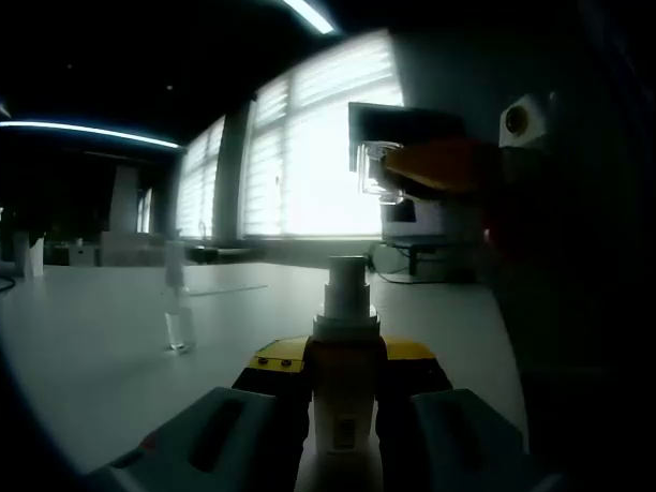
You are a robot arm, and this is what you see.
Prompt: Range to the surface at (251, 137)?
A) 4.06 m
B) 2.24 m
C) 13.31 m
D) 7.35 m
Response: B)

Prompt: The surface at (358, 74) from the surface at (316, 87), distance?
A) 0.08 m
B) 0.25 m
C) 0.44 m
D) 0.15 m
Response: C)

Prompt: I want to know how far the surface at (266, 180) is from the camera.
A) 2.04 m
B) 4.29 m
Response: A)

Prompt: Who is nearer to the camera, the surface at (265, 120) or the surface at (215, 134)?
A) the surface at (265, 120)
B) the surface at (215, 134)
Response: A)

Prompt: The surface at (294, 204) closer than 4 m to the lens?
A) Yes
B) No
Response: A)

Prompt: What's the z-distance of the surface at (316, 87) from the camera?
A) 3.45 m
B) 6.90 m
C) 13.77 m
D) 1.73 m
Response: D)

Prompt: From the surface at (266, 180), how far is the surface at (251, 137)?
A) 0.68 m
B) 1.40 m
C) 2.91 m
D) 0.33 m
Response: A)

